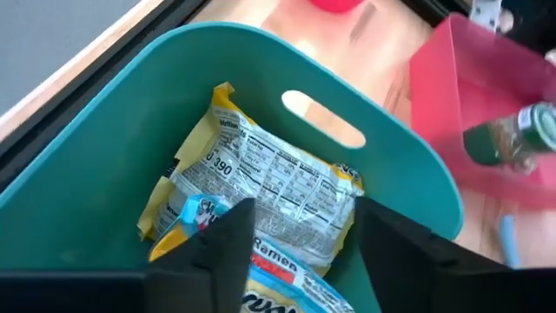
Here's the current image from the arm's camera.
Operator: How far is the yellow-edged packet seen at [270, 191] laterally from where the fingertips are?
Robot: 1.6 cm left
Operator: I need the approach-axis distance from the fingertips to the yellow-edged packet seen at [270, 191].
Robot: roughly 5.2 cm
